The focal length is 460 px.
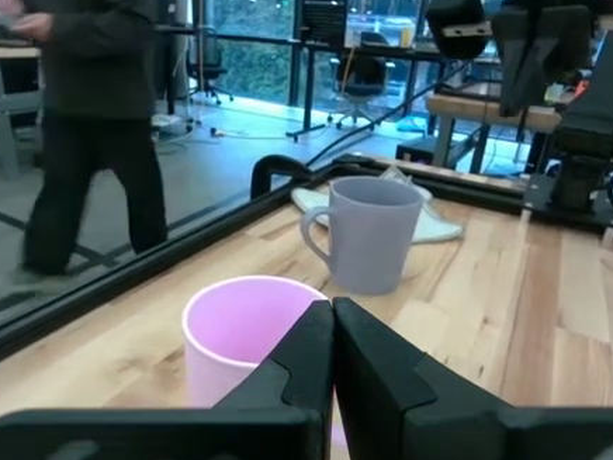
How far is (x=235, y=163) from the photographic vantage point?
357.7 cm

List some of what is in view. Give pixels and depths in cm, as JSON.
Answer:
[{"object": "blue-grey mug", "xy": [374, 234], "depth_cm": 41.6}, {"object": "pink-purple mug", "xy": [241, 332], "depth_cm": 28.4}]

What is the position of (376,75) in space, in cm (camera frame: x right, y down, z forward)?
(60.7, -136.4, 407.6)

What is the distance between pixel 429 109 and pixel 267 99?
10.878ft

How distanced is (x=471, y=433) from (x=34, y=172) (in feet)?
11.824

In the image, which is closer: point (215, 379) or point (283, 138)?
point (215, 379)

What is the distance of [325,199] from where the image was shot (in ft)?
2.161

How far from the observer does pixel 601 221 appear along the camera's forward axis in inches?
25.11

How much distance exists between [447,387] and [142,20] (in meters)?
1.419

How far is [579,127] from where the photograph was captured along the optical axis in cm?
62.1

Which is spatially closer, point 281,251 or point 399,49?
point 281,251

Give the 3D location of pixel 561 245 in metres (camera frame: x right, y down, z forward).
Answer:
(0.332, 0.021, 0.606)

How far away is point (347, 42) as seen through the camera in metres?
3.611

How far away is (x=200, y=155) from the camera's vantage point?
3.703 meters

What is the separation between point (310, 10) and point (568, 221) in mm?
3443

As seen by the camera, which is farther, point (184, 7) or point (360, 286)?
point (184, 7)

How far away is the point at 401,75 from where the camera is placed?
411.5cm

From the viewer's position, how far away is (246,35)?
4.839m
